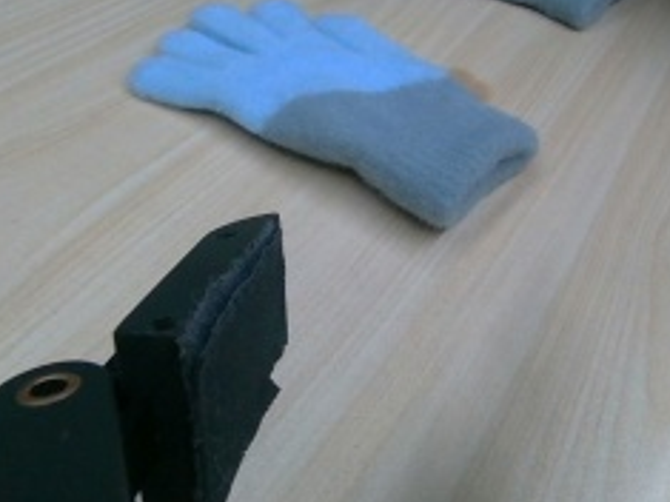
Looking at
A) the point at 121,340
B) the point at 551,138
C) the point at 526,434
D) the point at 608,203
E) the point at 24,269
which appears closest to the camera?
the point at 121,340

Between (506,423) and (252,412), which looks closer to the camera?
(252,412)

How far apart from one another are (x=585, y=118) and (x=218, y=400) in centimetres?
19.3

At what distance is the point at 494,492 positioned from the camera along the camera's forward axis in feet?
0.444

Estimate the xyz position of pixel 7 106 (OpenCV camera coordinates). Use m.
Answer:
(-0.102, -0.046, 0.211)

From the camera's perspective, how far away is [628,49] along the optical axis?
0.832ft

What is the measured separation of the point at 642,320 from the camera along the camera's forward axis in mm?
164

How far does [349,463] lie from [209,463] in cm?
7.1

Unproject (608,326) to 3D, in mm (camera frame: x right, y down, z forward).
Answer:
(75, 21, 162)

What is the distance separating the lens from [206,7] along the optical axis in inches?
9.54

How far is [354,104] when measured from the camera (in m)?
0.195

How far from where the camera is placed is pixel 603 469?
13.8 centimetres

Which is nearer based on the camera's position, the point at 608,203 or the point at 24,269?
the point at 24,269

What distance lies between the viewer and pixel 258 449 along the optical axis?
142 millimetres

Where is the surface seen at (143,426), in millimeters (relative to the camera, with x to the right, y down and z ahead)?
(-20, 19, 72)

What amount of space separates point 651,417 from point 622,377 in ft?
0.039

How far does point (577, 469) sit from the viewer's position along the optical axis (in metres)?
0.138

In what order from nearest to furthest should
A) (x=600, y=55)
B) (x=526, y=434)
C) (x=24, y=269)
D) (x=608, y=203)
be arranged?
(x=526, y=434) → (x=24, y=269) → (x=608, y=203) → (x=600, y=55)

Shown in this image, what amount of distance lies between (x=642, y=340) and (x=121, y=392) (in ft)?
0.454

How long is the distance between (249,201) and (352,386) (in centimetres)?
6.7

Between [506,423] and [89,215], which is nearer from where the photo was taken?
[506,423]

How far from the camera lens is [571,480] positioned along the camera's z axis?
13.7 cm

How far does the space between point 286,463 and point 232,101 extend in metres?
0.115
